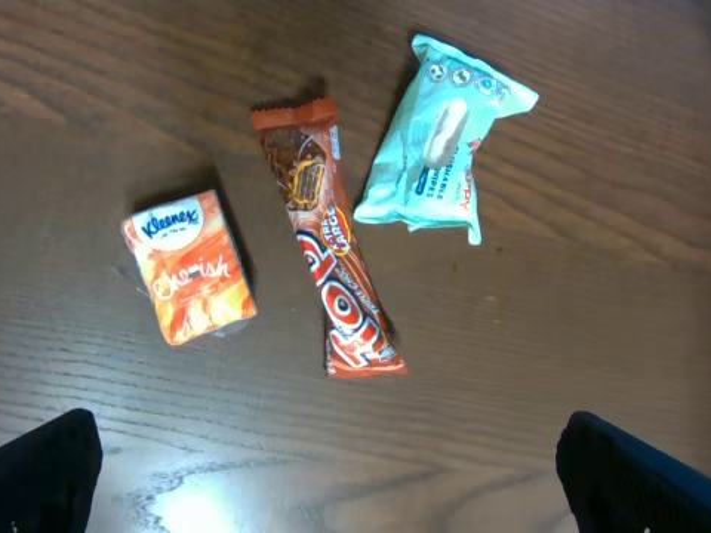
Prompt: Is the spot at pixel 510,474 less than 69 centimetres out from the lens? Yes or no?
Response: Yes

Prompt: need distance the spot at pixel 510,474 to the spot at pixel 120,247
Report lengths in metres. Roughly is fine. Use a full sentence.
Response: As the crow flies, the spot at pixel 510,474 to the spot at pixel 120,247 is 0.32 metres.

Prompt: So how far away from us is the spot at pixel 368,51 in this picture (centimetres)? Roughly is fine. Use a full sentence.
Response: The distance between the lens and the spot at pixel 368,51 is 31 centimetres.

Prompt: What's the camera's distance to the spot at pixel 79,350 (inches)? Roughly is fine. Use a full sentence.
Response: Measured from the camera, the spot at pixel 79,350 is 10 inches away.

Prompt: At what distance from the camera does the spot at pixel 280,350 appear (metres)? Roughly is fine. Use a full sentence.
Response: The distance between the lens and the spot at pixel 280,350 is 0.31 metres.

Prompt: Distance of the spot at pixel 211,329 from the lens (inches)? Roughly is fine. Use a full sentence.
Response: From the viewpoint of this photo, the spot at pixel 211,329 is 10 inches away.

